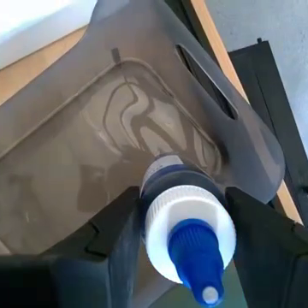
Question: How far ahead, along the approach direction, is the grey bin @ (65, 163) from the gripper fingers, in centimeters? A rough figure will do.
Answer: 11

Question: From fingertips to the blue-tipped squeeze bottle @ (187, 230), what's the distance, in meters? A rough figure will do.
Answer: 0.03

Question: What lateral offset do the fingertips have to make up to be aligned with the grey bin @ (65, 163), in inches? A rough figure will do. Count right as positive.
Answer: -3

